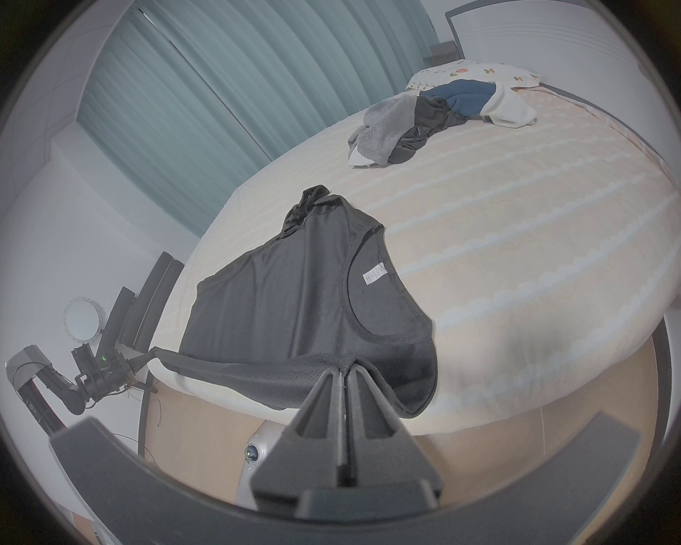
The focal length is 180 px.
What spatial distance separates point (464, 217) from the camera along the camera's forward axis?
21.8 centimetres

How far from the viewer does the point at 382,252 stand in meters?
0.25

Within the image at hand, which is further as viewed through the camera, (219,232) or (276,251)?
(219,232)

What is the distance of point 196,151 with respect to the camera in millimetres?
1294

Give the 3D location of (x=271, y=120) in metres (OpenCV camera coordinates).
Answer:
(-0.559, -1.232, 1.175)

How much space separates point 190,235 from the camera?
2105mm

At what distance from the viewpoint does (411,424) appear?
5.27 inches

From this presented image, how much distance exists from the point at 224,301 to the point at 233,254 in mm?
190

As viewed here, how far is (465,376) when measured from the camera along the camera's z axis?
13.3 centimetres

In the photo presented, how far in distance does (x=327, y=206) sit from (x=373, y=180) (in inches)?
4.51

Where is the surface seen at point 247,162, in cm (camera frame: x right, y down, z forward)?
(-86.7, -102.7, 145.5)

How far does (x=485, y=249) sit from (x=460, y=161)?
214 mm

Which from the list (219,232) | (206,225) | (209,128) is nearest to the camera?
(219,232)

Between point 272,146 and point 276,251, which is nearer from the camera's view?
point 276,251

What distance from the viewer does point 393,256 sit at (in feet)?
0.80

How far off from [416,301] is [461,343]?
0.07 m

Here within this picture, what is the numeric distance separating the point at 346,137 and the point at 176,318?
38.93 inches

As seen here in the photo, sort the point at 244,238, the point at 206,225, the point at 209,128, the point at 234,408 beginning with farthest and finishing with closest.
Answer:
the point at 206,225 > the point at 209,128 > the point at 244,238 > the point at 234,408

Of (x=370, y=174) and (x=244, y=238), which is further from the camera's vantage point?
(x=244, y=238)

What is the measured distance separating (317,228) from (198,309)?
1.451ft

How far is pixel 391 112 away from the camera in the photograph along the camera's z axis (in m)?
0.31

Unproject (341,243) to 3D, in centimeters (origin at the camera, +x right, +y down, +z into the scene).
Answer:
(0.2, -4.8, 30.4)

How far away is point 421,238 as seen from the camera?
0.24m
